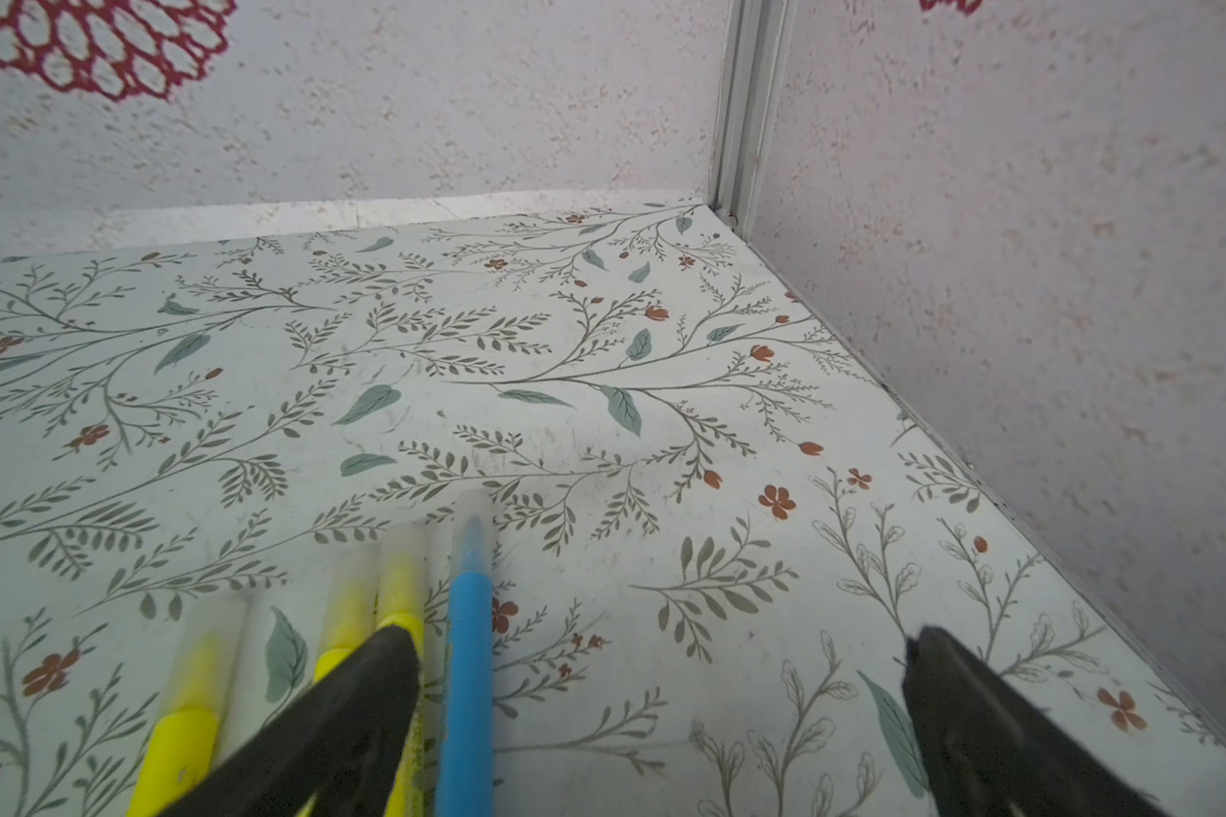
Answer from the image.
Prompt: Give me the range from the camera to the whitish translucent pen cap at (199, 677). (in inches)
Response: about 6.3 in

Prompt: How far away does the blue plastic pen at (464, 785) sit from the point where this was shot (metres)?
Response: about 0.144 m

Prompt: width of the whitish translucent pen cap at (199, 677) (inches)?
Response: about 0.8 in

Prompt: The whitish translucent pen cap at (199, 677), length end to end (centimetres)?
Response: about 3.6 cm

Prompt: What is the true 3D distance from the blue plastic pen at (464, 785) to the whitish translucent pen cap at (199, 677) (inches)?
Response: about 3.7 in

